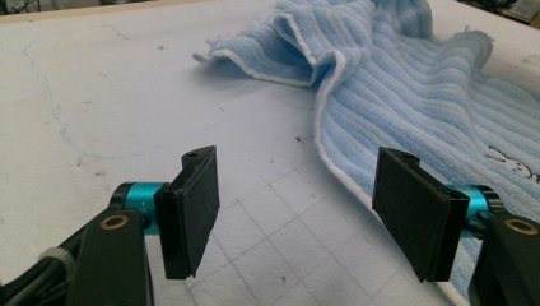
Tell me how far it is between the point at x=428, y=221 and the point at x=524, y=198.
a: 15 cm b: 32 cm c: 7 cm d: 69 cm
a
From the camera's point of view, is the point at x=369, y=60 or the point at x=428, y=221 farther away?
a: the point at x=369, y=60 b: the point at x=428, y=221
a
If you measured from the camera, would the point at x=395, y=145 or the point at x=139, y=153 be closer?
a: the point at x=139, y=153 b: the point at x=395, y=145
a
